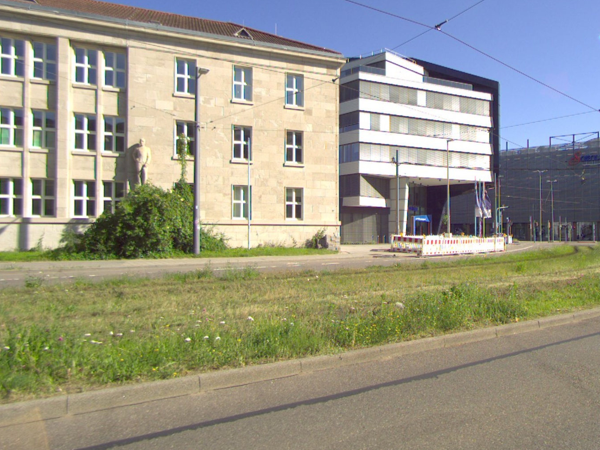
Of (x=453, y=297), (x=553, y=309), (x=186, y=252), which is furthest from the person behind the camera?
(x=186, y=252)

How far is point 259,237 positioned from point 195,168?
6968 mm

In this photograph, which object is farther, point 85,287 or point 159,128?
point 159,128

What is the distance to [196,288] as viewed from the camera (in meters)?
9.69

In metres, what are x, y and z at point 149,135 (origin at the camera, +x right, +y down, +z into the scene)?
(-8.38, -4.88, 25.95)

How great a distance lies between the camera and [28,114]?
2489cm

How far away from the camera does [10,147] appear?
2464 cm

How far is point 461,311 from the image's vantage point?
20.7ft

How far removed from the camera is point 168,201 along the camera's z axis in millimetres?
21071

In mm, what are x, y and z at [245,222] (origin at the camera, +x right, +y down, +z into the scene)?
(-3205, -134, 27122)

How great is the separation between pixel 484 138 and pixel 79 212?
4999 cm

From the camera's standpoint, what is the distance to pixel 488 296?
7173 millimetres

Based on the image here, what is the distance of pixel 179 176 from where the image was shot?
2328 cm

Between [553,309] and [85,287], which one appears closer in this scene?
[553,309]

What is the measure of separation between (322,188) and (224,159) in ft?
20.7

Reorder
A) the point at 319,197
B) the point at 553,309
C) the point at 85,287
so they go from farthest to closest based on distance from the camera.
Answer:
the point at 319,197
the point at 85,287
the point at 553,309

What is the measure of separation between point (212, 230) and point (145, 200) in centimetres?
670

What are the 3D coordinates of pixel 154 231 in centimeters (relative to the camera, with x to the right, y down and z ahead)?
(-643, 28, 2051)

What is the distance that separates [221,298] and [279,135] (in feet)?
66.7

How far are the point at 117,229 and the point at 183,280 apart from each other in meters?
9.45

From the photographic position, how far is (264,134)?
90.5 ft

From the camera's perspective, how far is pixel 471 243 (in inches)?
1156

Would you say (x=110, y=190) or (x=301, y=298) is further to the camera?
(x=110, y=190)
